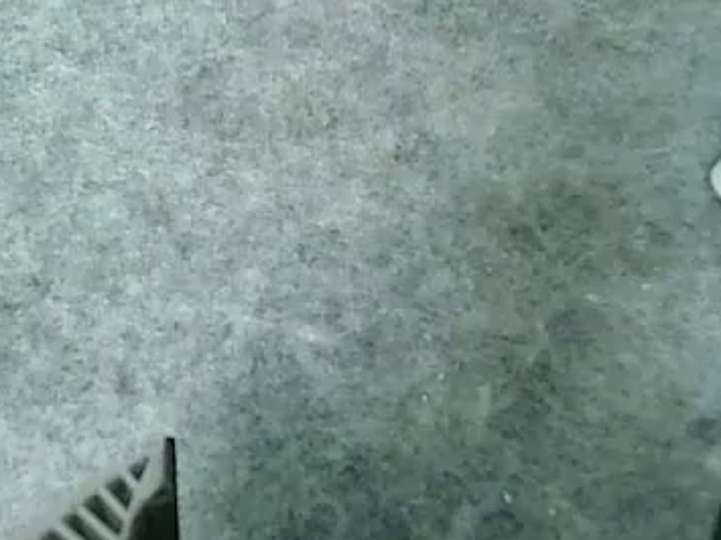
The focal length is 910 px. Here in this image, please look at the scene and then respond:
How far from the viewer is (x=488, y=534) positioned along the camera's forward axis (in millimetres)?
152

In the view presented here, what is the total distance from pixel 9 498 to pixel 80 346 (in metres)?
0.029

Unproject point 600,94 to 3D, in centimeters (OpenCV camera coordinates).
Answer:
(4.4, -3.3, 17.8)

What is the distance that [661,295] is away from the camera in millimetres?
166

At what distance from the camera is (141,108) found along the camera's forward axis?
17.6 centimetres

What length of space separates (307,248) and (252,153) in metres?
0.022

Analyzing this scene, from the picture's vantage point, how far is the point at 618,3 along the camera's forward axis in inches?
7.26

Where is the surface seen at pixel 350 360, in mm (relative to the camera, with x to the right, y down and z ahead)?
(-2, 16, 161)

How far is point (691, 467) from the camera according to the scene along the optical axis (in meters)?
0.157

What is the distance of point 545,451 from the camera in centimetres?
15.7

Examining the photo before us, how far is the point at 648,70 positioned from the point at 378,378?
0.078 metres

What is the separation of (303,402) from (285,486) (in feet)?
0.048

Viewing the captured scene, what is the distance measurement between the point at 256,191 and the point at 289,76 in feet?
0.081

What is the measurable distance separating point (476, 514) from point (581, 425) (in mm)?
24

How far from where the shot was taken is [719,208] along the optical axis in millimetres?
172

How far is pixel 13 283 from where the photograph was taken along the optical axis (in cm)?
16.4

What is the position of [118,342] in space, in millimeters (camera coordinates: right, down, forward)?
(-43, 13, 161)

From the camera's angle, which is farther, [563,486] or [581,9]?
[581,9]

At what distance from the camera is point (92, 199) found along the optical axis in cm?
16.9
